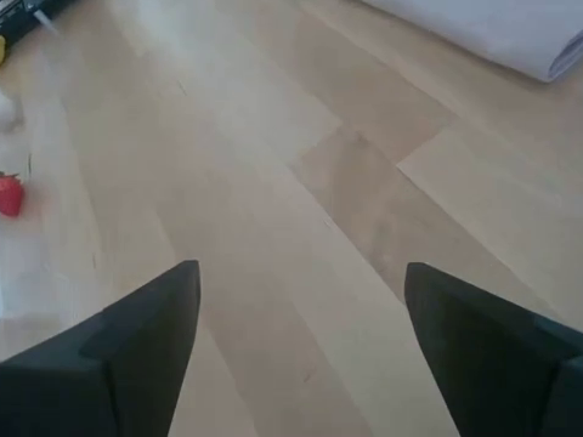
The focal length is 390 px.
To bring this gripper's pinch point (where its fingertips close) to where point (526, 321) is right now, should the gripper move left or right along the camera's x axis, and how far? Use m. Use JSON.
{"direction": "right", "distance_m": 0.038}

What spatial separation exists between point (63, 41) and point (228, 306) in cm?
45.7

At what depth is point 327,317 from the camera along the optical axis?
20.3cm

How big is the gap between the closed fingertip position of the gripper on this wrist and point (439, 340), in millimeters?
35

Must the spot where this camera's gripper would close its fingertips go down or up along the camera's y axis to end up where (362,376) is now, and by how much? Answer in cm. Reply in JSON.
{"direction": "down", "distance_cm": 5.5}

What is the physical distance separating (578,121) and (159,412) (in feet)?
0.770

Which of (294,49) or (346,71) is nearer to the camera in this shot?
(346,71)

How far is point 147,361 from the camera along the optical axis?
0.222ft

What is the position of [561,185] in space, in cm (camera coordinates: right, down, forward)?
(13.0, -1.6, 19.6)

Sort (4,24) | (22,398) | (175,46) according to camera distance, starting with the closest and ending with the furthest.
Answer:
(22,398), (175,46), (4,24)

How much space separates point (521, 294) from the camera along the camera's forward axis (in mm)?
179

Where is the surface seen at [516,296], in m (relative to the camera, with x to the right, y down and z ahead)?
(0.100, 0.035, 0.180)

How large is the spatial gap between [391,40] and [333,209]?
0.139 meters

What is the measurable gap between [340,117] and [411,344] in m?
0.151

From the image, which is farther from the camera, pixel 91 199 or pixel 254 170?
pixel 91 199

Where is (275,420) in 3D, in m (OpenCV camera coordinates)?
(-0.008, 0.097, 0.188)

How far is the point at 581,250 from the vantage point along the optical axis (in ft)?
0.590

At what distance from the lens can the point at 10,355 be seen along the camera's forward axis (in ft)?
0.868

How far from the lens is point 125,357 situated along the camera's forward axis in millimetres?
60

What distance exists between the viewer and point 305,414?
0.606 ft

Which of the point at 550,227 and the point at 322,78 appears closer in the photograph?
the point at 550,227

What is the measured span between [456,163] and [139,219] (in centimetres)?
21.4

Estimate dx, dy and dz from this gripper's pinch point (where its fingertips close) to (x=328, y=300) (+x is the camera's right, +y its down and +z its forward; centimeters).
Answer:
(1.4, 2.4, 9.8)

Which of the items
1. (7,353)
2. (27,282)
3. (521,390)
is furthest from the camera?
(27,282)

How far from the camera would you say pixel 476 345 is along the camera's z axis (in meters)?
0.079

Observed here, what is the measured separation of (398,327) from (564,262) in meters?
0.077

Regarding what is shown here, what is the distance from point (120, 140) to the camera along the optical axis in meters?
0.340
